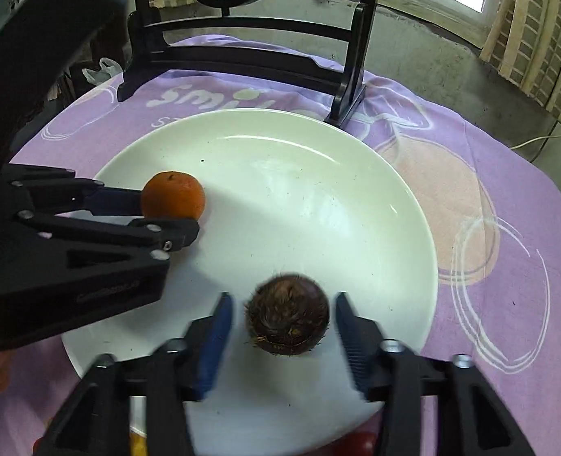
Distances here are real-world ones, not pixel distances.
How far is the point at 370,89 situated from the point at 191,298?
1.143ft

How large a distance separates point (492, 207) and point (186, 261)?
0.284m

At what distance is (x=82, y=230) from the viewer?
69 millimetres

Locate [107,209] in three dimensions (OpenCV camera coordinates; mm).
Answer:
(-109, -13, 131)

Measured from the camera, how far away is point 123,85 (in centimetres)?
29.8

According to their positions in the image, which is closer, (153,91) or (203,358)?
(203,358)

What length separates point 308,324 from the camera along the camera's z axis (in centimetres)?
10.6

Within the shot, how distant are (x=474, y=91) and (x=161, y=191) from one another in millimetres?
931

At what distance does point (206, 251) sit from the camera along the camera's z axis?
161 mm

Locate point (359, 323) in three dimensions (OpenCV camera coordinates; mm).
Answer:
(30, 36, 87)

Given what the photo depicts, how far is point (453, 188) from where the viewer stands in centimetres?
19.8

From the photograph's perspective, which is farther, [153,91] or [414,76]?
[414,76]

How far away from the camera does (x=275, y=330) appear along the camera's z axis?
104mm

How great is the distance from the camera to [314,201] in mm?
187

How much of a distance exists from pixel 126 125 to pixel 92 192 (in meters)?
0.188

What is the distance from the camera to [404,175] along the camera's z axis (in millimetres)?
208

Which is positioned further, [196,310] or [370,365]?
[196,310]
